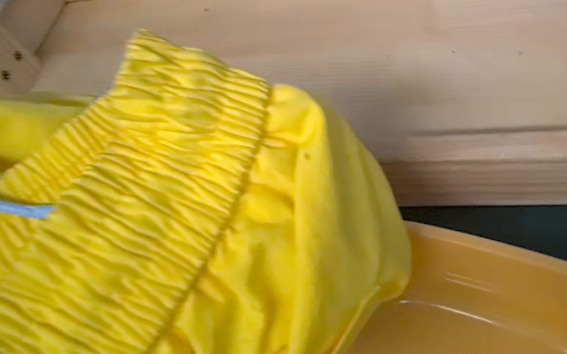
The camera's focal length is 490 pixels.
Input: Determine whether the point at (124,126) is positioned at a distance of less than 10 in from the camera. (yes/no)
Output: Yes
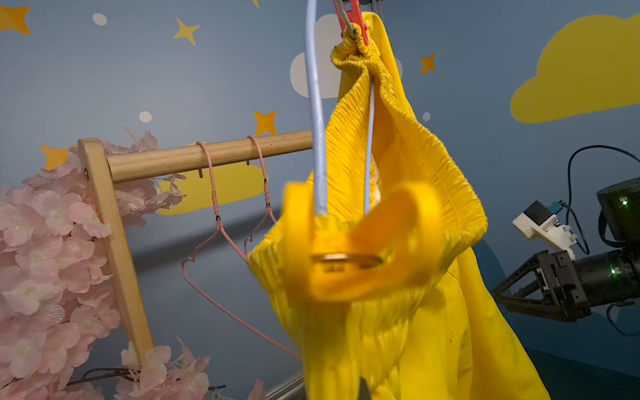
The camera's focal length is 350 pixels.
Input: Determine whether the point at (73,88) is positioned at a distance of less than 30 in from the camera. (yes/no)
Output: Yes
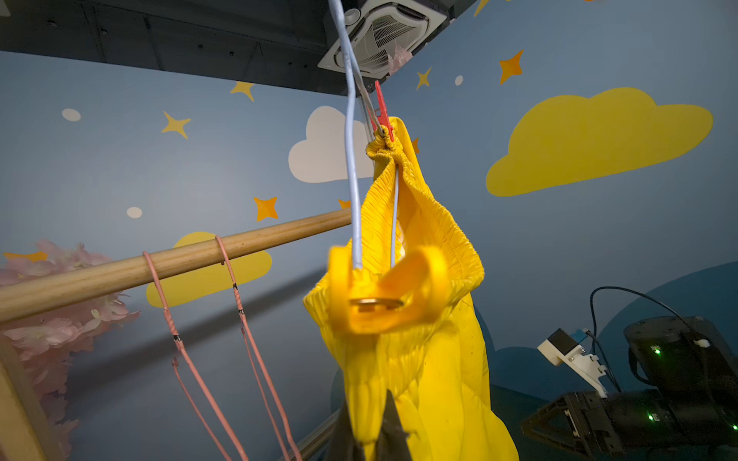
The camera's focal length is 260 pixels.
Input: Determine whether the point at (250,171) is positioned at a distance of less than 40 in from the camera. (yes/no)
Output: Yes
